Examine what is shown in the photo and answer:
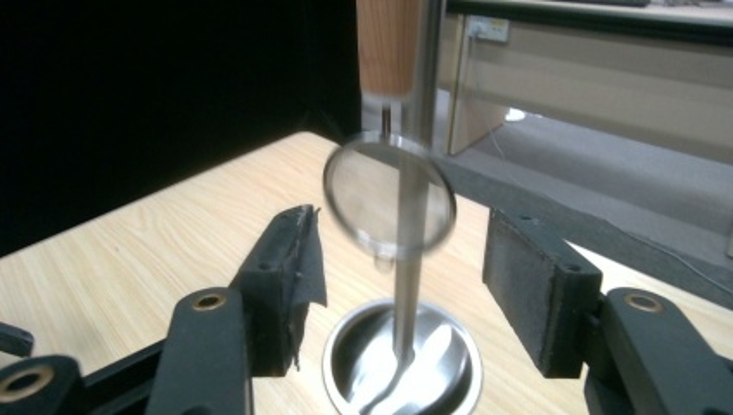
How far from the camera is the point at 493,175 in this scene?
2069 millimetres

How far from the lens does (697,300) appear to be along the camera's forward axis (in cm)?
40.8

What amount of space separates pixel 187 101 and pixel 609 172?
212.4 centimetres

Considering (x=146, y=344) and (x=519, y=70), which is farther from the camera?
(x=519, y=70)

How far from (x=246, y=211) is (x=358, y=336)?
0.266 metres

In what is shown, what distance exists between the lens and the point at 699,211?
5.852ft

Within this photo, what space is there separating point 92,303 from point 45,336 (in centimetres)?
4.7

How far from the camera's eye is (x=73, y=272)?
44.9cm

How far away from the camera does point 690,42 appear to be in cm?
88.4

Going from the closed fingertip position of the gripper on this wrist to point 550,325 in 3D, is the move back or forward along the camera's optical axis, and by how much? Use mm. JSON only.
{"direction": "back", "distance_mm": 38}

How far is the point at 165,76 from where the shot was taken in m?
0.962

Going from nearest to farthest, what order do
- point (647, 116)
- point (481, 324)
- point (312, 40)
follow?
1. point (481, 324)
2. point (312, 40)
3. point (647, 116)

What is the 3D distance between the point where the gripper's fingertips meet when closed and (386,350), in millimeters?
279

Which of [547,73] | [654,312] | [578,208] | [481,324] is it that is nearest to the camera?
[654,312]

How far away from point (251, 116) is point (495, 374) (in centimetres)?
109.1

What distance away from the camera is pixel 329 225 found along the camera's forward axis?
0.511 meters

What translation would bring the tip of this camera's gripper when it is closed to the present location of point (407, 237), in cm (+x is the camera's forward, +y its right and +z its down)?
(8.6, 1.3, 1.0)

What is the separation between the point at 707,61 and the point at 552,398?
1605 mm

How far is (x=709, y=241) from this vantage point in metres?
1.622

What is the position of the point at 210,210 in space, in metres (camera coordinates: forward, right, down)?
(0.544, -0.226, 0.004)

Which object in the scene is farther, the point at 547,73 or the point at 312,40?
the point at 547,73

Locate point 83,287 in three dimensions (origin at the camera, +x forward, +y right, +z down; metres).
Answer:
(0.431, -0.326, 0.093)

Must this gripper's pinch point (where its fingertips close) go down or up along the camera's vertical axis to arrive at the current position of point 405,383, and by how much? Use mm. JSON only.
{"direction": "down", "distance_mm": 150}

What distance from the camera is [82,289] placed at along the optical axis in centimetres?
42.8

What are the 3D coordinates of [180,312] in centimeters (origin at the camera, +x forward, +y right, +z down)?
(6.3, -3.1, 1.8)

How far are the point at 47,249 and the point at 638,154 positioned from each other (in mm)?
2713

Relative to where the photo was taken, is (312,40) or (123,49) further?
(312,40)
